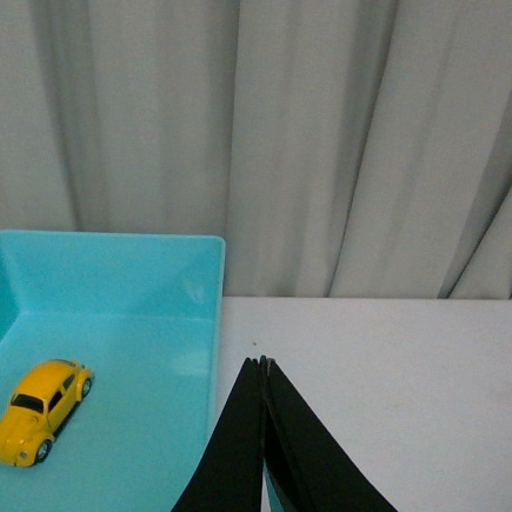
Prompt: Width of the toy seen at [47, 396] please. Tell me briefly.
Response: The real width of the toy seen at [47, 396] is roughly 4.8 centimetres.

